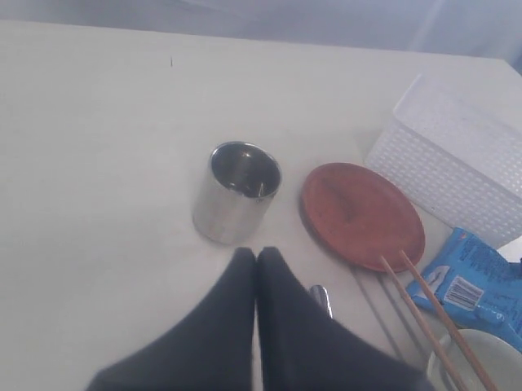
**Hooking the blue snack packet at (475,284) and towing it rightward across the picture would take it which way, toward the centre or away from the centre?**
away from the centre

**Using column numbers that increase to the right, is the column of the blue snack packet at (475,284) the smaller number compared with the cup at (241,181)?**
no

**To push the brown plate at (357,213) off the farther of the photo's left and right edges, which side of it do I poke, left or right?**
right

